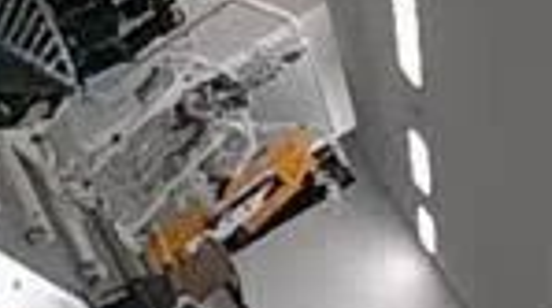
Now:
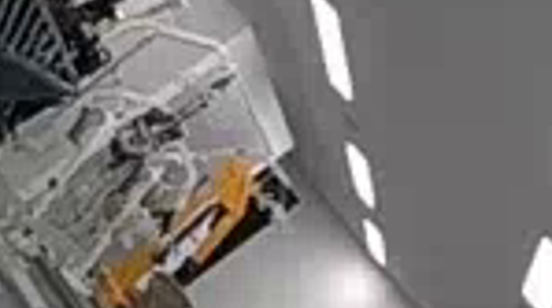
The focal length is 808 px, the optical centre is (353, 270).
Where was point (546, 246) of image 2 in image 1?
out of view
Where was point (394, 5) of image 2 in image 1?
out of view
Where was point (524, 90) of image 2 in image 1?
out of view
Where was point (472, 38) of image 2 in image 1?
[549, 36]
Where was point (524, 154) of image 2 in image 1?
out of view
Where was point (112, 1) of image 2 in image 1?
out of view
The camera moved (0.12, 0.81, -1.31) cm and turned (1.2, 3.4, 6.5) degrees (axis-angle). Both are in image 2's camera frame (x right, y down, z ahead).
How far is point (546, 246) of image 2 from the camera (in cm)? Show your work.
Same point in image 1: out of view, so can't triangulate
Depth ≈ 500.6 cm
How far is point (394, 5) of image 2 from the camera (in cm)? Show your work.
Same point in image 1: out of view, so can't triangulate
Depth ≈ 456.4 cm
